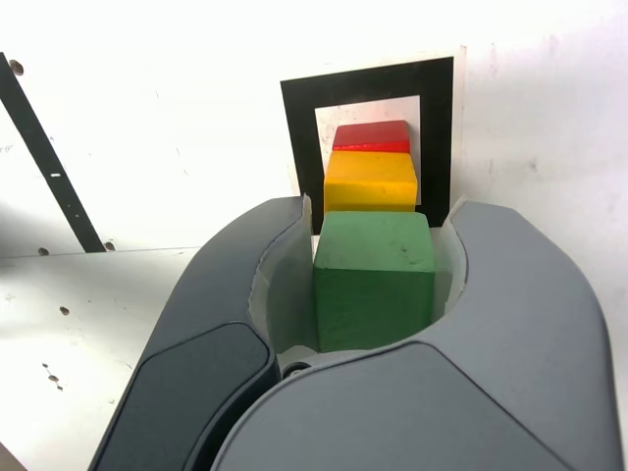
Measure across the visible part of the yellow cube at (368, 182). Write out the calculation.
True size ≈ 4.0 cm
Opposite edges: (325, 182), (417, 182)
Apparent size = 417 - 325 = 92 px
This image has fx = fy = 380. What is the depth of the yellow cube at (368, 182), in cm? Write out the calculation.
Distance = focal length * true size / apparent size = 380 * 4.0 / 92 = 16.5 cm
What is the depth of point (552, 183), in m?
0.23
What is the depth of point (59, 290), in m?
0.34
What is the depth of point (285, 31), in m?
0.21
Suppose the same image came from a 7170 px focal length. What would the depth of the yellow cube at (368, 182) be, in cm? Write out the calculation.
Distance = focal length * true size / apparent size = 7170 * 4.0 / 92 = 311.7 cm
